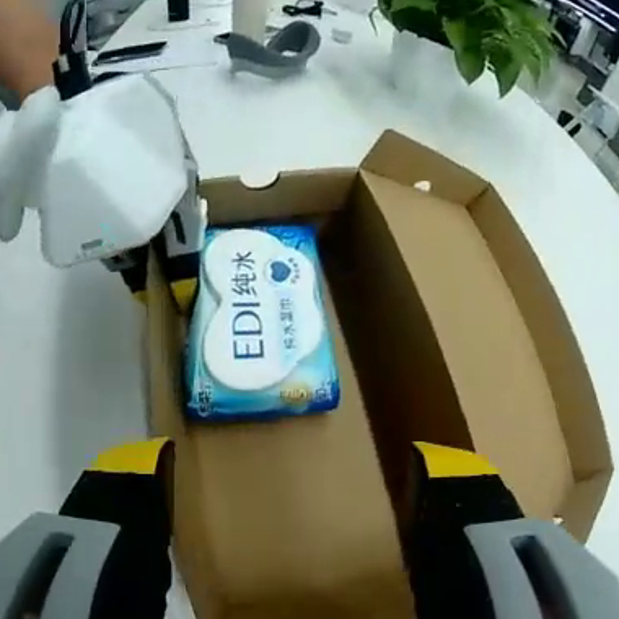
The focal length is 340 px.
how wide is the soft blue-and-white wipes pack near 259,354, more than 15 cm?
nope
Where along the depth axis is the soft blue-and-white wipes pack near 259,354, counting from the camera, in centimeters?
The camera is separated from the soft blue-and-white wipes pack near 259,354 by 19.7 cm.
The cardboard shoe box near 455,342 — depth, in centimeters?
Seen from the camera, the cardboard shoe box near 455,342 lies at a depth of 18.3 cm.
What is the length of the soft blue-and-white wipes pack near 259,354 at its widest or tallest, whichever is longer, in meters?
A ruler laid along the soft blue-and-white wipes pack near 259,354 would read about 0.129 m.
